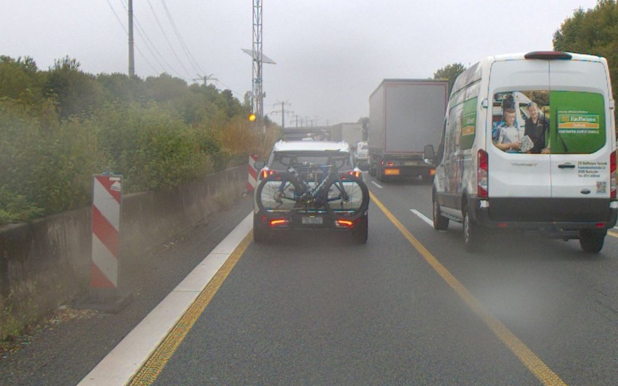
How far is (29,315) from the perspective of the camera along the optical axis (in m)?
7.67

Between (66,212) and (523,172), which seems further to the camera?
(523,172)

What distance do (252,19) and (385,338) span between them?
162ft

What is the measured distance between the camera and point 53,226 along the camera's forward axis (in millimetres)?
9125

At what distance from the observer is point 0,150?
30.7 ft

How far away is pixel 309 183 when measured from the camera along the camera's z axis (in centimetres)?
1406

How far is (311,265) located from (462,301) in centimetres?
318

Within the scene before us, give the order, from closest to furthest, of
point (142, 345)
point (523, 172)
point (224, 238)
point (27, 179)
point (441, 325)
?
point (142, 345) → point (441, 325) → point (27, 179) → point (523, 172) → point (224, 238)

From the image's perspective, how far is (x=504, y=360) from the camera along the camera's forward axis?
700 centimetres

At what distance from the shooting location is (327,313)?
8.82 m

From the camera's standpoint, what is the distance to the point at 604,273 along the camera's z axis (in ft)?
38.6

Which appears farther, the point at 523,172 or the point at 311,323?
the point at 523,172

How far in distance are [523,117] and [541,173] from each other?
75 cm

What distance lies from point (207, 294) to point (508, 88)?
17.3ft

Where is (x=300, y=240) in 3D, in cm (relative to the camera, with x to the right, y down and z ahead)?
(-12, 64, 1376)

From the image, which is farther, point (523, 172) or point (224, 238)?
point (224, 238)

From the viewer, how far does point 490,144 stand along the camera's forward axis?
1284cm

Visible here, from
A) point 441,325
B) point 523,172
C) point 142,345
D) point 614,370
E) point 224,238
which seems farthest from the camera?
point 224,238

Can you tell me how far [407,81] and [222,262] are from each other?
83.2ft

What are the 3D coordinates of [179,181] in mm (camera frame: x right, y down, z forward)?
(-2069, -182, 15447)

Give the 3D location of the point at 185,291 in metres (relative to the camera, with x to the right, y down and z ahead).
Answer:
(-1.28, 0.97, 10.10)

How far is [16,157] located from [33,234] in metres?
0.84

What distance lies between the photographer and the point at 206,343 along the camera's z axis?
7570 mm
